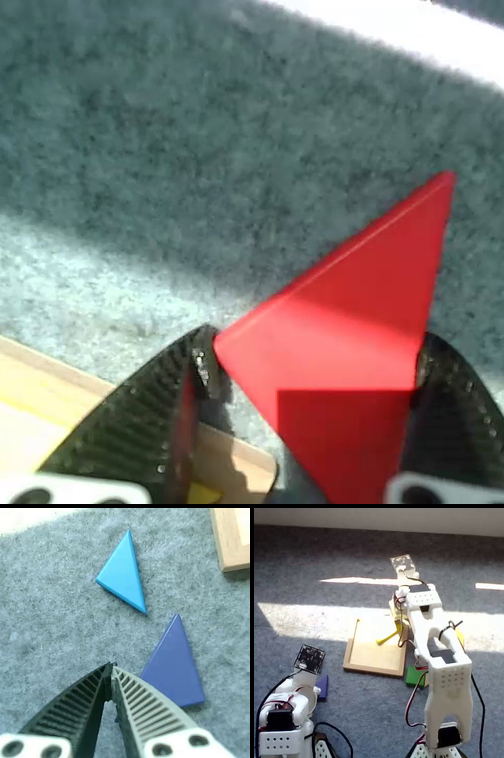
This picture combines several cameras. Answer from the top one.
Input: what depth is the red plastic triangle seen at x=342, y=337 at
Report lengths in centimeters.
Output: around 10.6cm
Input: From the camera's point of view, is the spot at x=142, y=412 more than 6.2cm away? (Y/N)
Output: Y
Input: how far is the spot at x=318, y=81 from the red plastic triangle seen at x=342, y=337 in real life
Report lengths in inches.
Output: around 2.4in
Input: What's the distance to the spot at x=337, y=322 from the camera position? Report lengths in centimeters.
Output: around 10.5cm
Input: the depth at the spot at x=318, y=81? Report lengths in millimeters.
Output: around 112mm
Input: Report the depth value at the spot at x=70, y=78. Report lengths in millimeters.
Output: around 114mm
